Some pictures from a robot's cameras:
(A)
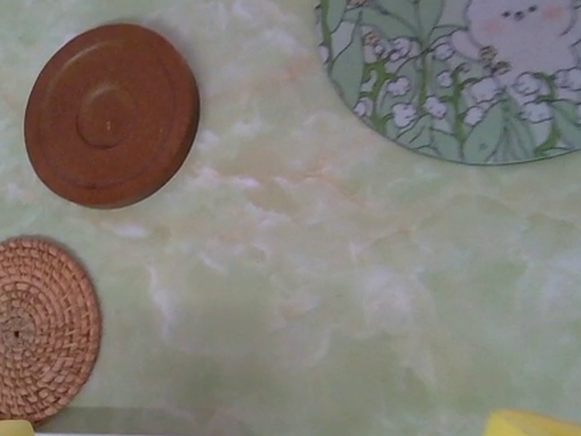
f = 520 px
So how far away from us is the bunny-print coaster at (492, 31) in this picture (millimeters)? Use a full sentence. From where the picture was taken, the bunny-print coaster at (492, 31) is about 264 millimetres away.
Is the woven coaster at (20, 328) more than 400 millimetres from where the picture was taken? Nope.
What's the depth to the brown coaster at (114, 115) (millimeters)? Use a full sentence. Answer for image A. From the lens, the brown coaster at (114, 115) is about 294 millimetres away.
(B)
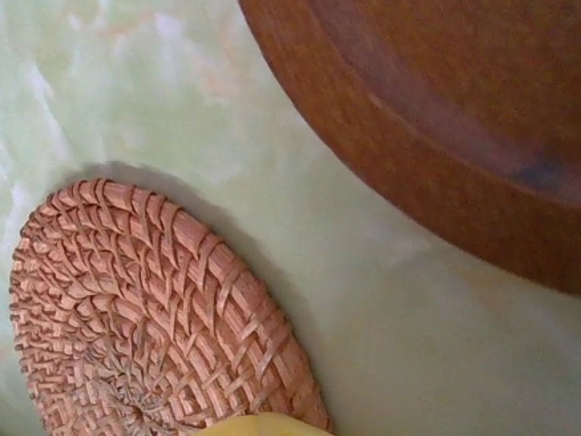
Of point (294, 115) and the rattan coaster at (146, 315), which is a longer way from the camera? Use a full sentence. Of point (294, 115) and the rattan coaster at (146, 315), the more distant from the viewpoint is the rattan coaster at (146, 315).
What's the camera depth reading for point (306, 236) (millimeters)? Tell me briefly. Point (306, 236) has a depth from the camera of 84 millimetres.
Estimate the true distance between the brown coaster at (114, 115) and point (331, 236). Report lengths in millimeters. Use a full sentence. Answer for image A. A straight line from the brown coaster at (114, 115) to point (331, 236) would be 143 millimetres long.
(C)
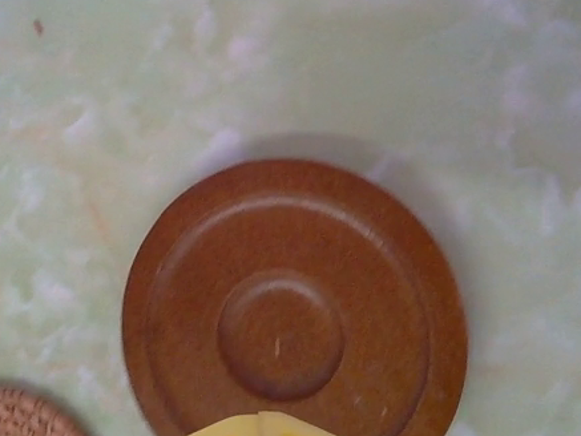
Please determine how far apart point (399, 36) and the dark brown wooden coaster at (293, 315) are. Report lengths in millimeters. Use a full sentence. The segment joining point (399, 36) and the dark brown wooden coaster at (293, 315) has a length of 94 millimetres.
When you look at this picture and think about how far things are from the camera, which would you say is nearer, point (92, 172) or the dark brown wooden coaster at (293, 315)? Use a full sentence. Between the dark brown wooden coaster at (293, 315) and point (92, 172), the nearer to the camera turns out to be the dark brown wooden coaster at (293, 315).
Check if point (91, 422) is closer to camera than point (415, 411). Nope.
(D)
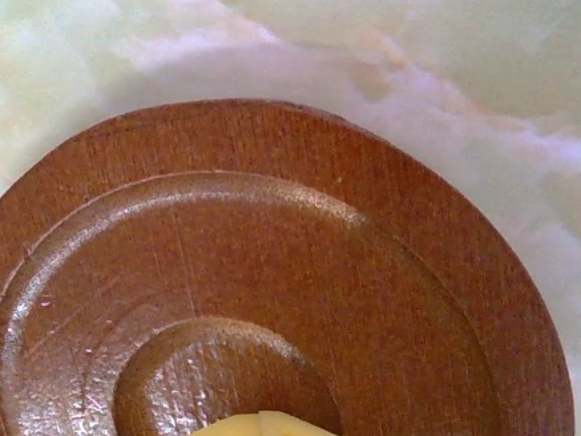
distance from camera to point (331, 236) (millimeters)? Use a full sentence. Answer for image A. By my estimate, point (331, 236) is 262 millimetres from the camera.
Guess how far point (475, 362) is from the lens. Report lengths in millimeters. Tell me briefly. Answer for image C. Point (475, 362) sits 156 millimetres from the camera.
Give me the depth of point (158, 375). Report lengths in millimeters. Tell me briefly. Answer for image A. The distance from the camera to point (158, 375) is 266 millimetres.
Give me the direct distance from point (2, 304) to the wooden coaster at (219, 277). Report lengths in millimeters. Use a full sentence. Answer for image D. Measured in 3D, the distance from point (2, 304) to the wooden coaster at (219, 277) is 40 millimetres.
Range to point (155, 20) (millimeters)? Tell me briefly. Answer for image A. The camera sees point (155, 20) at a depth of 308 millimetres.
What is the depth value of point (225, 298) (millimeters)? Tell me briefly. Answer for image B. The distance from the camera to point (225, 298) is 91 millimetres.
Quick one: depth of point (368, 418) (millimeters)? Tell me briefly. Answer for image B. In camera coordinates, point (368, 418) has a depth of 85 millimetres.
